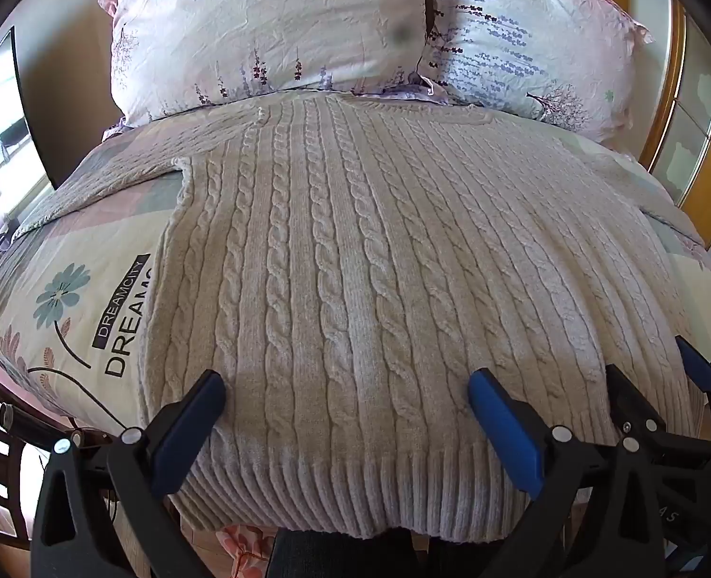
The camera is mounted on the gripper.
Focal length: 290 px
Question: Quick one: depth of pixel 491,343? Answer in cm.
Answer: 12.1

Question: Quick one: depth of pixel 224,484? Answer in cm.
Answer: 8.4

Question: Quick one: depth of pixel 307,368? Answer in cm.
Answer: 11.2

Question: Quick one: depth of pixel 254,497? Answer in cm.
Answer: 8.5

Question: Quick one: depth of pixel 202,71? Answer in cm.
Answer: 30.3

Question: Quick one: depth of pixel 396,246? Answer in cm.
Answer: 15.2

